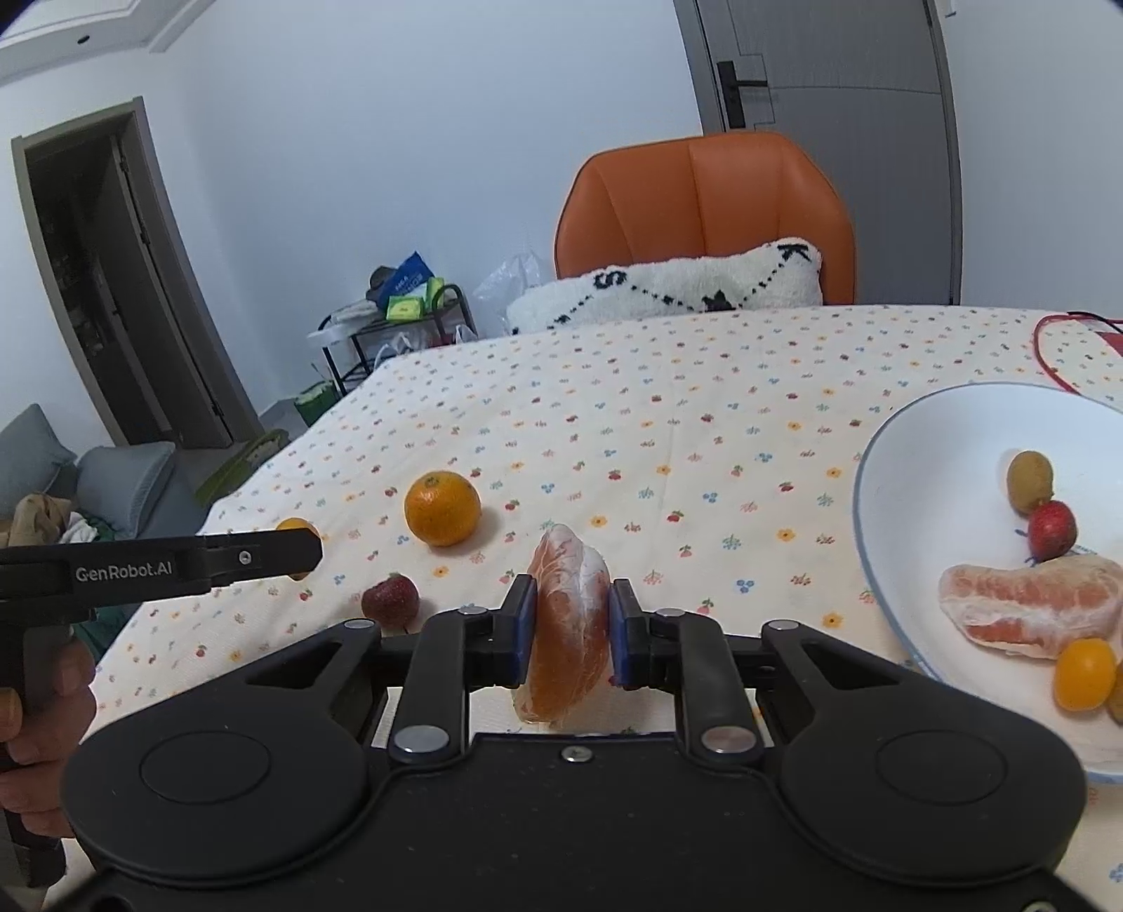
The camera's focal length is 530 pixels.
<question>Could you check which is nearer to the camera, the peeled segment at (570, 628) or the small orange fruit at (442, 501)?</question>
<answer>The peeled segment</answer>
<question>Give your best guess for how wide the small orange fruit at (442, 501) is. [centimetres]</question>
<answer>3.9 cm</answer>
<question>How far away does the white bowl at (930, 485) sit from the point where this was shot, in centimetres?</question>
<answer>19.1 cm</answer>
